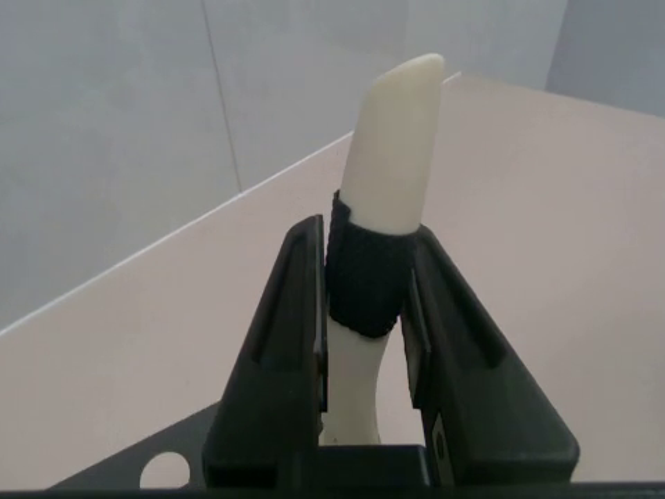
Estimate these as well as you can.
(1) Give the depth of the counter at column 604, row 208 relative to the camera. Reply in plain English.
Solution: The camera is 60.7 cm from the counter at column 604, row 208.
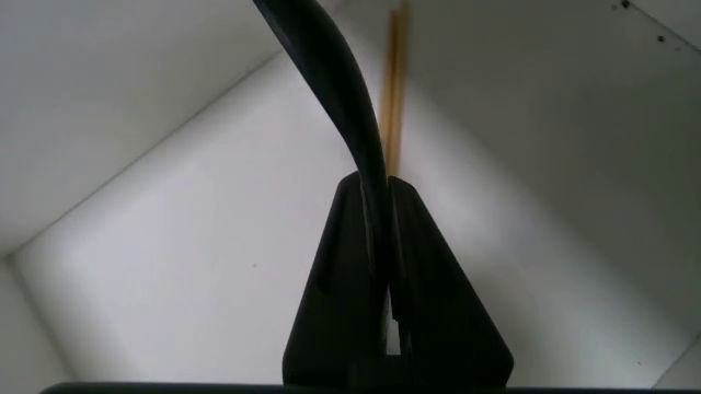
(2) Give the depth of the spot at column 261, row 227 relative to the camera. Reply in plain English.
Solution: The camera is 21.7 cm from the spot at column 261, row 227.
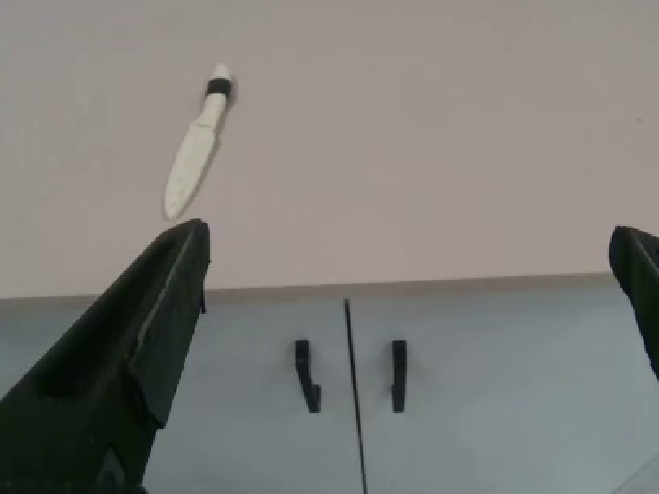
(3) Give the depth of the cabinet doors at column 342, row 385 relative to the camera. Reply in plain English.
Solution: The camera is 51.5 cm from the cabinet doors at column 342, row 385.
